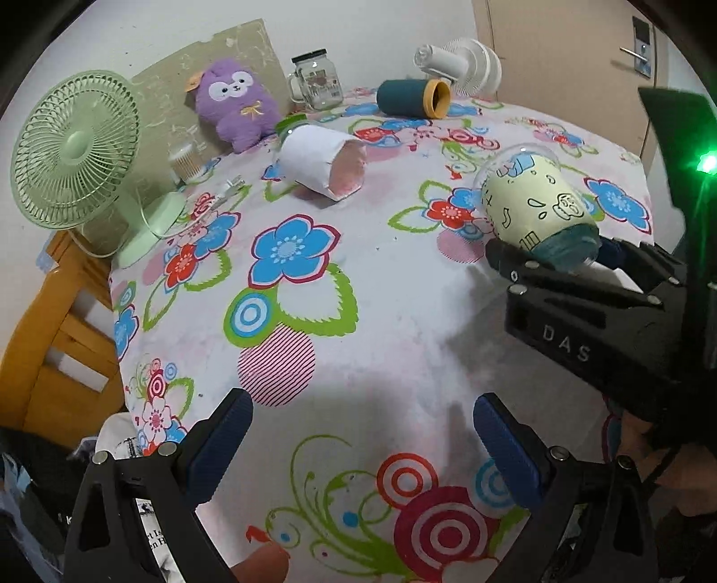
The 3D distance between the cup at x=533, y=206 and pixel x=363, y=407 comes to 147 mm.
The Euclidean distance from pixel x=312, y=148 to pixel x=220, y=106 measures 346 mm.
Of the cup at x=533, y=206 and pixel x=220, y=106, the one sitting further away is pixel x=220, y=106.
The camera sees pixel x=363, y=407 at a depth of 146 mm.
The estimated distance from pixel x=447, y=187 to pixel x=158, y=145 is 541 mm.
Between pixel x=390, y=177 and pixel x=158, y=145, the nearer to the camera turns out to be pixel x=390, y=177.
